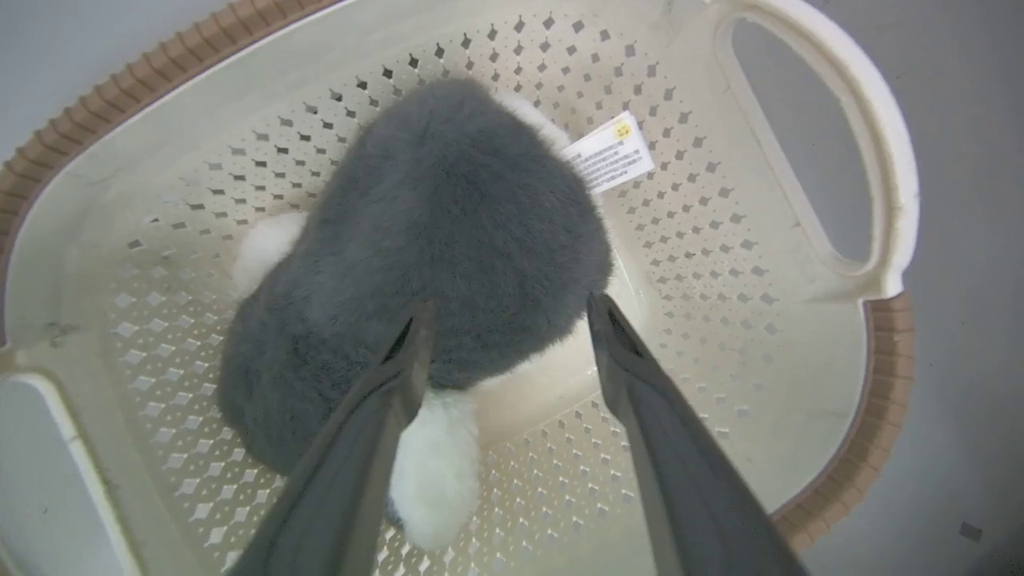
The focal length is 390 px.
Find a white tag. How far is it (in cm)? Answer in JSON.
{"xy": [609, 151], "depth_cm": 18.4}
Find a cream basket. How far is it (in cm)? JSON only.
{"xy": [800, 265], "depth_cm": 15.6}
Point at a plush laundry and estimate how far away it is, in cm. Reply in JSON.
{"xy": [449, 223], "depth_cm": 16.2}
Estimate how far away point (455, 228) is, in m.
0.163
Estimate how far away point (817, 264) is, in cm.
14.8
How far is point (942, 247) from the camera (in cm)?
28.7
